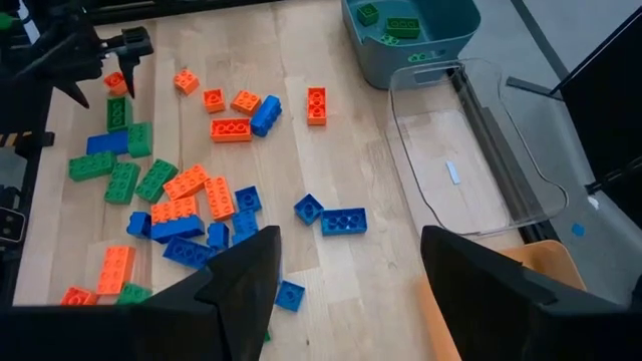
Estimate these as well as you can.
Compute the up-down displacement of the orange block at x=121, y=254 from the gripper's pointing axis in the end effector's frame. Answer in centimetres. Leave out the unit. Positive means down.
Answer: +19.2
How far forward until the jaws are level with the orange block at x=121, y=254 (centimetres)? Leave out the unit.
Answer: 28.5
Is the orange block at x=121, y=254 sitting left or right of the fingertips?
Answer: left
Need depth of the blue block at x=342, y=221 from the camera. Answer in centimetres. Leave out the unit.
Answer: 47.7
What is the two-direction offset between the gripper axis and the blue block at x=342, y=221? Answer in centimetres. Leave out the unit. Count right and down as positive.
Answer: (+1.7, +16.5)
